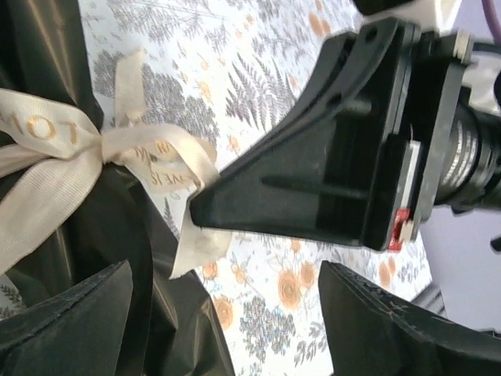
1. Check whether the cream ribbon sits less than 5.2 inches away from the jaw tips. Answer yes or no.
Yes
